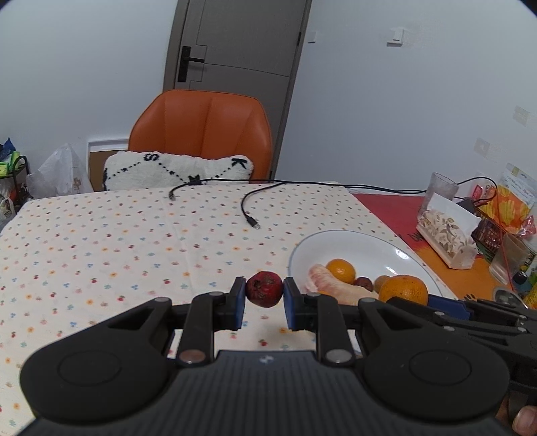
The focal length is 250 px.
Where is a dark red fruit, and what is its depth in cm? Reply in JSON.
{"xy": [263, 286], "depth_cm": 14.5}
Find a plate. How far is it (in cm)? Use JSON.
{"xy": [373, 258], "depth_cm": 33.0}
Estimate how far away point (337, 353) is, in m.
0.062
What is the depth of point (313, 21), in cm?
126.4
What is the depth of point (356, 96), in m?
1.089
